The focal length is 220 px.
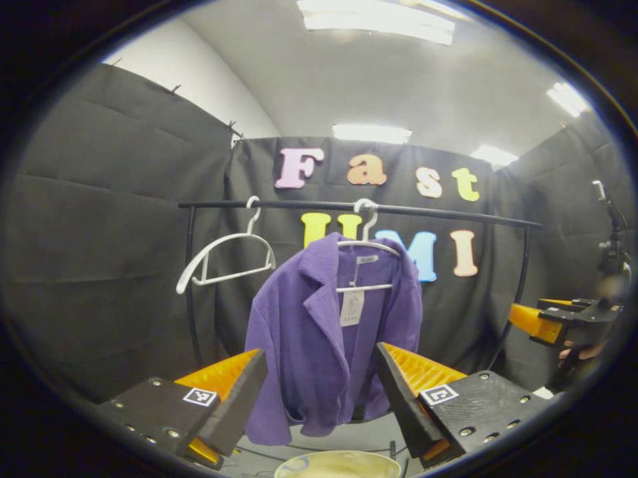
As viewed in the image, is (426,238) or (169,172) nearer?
(169,172)

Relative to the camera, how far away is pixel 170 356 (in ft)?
2.30

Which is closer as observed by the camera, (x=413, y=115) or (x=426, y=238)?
(x=426, y=238)

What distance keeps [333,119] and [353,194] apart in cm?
230.9

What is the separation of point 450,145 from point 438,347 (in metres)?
3.59

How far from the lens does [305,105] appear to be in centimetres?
239.6

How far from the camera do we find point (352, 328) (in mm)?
416

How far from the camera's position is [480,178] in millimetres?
1180

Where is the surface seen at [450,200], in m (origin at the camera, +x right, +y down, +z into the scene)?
(0.861, -0.291, 1.178)

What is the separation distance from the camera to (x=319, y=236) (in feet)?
3.99

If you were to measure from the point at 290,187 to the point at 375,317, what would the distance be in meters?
1.04

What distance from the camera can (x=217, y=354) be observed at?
0.98 m

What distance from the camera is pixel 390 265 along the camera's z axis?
17.90 inches

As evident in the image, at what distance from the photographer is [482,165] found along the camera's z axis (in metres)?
1.20

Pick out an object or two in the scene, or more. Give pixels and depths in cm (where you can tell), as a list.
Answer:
- empty white hanger (224, 255)
- black rail (454, 214): 38.3 cm
- purple jacket (327, 332): 26.7 cm
- laundry hamper (341, 465)

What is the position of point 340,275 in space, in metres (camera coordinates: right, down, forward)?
(0.041, 0.079, 0.390)

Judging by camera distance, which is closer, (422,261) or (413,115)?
(422,261)

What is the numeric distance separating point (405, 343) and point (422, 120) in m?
3.27
